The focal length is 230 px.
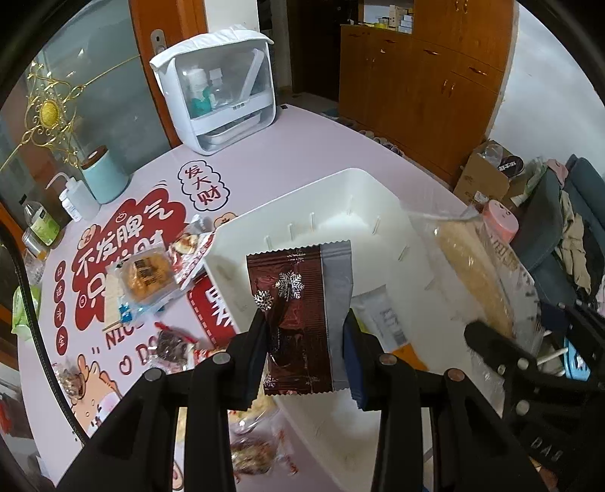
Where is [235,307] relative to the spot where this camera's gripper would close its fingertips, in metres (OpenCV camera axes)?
(-0.075, 0.024, 0.127)

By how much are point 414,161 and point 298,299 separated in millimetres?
2026

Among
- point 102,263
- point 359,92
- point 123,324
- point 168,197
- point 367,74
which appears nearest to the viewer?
point 123,324

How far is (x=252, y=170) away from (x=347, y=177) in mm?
237

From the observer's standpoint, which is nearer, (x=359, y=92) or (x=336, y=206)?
(x=336, y=206)

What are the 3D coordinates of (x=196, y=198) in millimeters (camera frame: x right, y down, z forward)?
(-215, -119, 434)

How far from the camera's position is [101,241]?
1.278 ft

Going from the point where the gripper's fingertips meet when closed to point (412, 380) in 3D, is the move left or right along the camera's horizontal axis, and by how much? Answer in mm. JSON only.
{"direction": "right", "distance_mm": 39}

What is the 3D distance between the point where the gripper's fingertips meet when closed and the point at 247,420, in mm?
188

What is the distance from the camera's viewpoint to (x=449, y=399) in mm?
54

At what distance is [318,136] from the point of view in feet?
1.786

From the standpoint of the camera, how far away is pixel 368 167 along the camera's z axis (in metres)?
0.465

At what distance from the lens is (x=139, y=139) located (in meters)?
0.513

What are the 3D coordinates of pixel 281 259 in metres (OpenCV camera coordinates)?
(-0.010, 0.002, 0.120)

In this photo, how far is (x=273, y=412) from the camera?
0.229 meters

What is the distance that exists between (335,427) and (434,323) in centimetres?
18.7

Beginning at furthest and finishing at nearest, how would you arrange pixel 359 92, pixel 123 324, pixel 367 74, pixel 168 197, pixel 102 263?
1. pixel 359 92
2. pixel 367 74
3. pixel 168 197
4. pixel 102 263
5. pixel 123 324

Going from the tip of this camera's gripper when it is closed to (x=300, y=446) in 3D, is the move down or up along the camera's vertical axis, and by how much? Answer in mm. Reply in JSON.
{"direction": "down", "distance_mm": 184}

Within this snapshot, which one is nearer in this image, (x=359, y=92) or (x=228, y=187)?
(x=228, y=187)

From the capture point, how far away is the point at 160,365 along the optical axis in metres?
0.257

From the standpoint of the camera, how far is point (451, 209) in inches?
15.56

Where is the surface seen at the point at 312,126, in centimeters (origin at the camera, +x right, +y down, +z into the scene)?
(3.3, -36.3, 58.0)

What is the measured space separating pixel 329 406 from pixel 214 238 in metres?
0.244

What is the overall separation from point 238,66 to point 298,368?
608 millimetres

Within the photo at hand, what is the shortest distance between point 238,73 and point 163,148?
0.351 metres

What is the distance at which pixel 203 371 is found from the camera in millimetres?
69
